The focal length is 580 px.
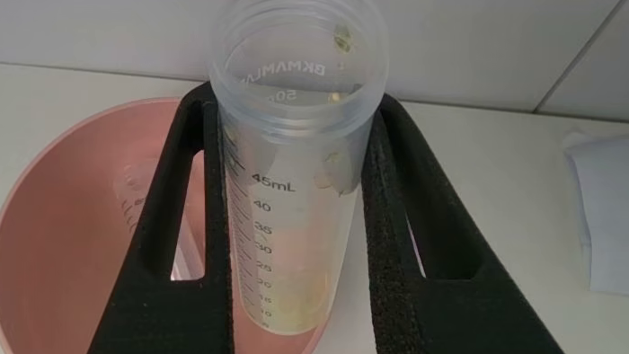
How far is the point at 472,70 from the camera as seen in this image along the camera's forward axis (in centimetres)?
35.9

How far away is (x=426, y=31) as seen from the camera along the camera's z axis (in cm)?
32.9

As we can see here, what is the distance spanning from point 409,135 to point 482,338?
0.150 ft

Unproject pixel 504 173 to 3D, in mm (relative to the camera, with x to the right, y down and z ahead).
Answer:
(113, -3, 368)

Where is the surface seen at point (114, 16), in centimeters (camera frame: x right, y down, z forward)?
(-11.5, -9.2, 31.7)

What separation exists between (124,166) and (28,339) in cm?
9.6

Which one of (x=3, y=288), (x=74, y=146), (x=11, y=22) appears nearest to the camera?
(x=3, y=288)

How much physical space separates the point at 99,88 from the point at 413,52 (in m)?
0.199

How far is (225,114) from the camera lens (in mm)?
111

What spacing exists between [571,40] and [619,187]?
95 millimetres

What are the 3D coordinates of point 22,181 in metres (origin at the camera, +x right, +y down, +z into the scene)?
(-0.132, 0.003, 0.249)

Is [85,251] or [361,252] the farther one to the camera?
[361,252]

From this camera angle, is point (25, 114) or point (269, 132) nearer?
point (269, 132)

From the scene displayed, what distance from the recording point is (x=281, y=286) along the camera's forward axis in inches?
5.79

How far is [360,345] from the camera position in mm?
312

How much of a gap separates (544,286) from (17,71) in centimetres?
34.6

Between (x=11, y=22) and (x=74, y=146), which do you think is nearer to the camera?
(x=74, y=146)

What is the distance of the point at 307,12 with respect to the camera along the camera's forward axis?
11.8 centimetres

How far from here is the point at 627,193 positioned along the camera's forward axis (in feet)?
1.207

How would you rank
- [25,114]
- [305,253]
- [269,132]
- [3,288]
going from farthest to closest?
[25,114], [3,288], [305,253], [269,132]

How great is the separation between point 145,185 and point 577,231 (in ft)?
0.808

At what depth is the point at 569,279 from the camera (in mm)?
343

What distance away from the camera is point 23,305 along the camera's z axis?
0.243 metres
